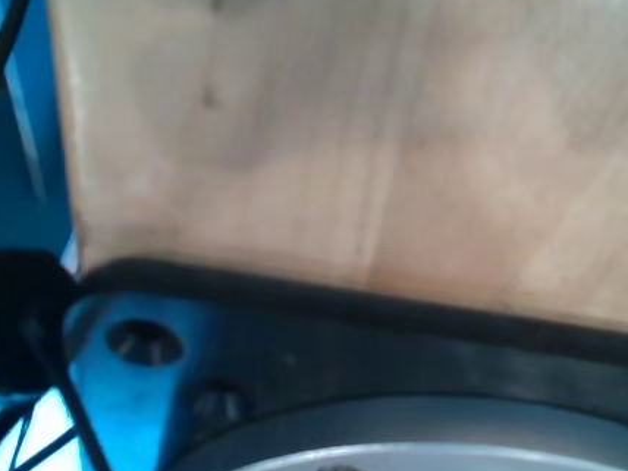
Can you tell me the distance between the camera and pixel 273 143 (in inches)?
4.39

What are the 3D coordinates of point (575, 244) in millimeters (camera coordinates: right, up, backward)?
(35, -1, -119)

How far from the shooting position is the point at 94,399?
147 millimetres

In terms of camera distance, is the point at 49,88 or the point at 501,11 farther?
the point at 49,88

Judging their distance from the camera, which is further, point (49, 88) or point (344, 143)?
point (49, 88)

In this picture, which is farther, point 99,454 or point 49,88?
point 49,88

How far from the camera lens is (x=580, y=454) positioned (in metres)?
0.133

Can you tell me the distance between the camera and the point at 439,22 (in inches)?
3.82

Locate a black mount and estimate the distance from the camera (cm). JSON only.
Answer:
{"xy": [361, 336], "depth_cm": 12.9}

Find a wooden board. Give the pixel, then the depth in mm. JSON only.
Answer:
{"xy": [392, 72], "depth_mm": 102}

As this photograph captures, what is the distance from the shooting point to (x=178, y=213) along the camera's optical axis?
0.400 ft

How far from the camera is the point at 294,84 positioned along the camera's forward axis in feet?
0.344

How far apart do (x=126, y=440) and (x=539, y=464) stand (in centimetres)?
6.9

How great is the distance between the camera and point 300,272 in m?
0.128

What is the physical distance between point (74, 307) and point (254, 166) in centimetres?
3.8

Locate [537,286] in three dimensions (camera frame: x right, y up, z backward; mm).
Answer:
(32, -7, -125)

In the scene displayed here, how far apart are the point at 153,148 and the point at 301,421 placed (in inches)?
1.98

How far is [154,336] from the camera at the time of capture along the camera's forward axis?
0.439 feet
